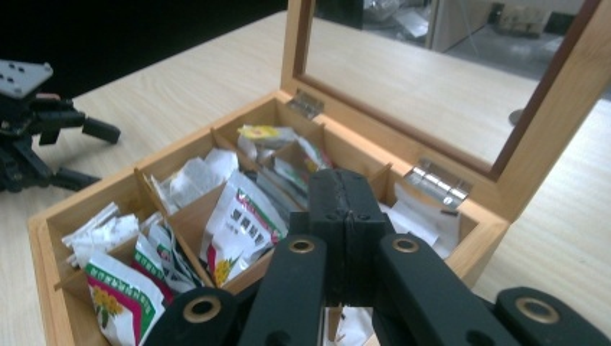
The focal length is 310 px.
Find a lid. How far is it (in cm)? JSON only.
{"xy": [435, 101], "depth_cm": 20.2}
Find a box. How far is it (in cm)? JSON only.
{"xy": [376, 146], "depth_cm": 23.5}
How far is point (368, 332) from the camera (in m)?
0.176
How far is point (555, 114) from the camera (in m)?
0.150
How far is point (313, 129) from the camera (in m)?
0.261
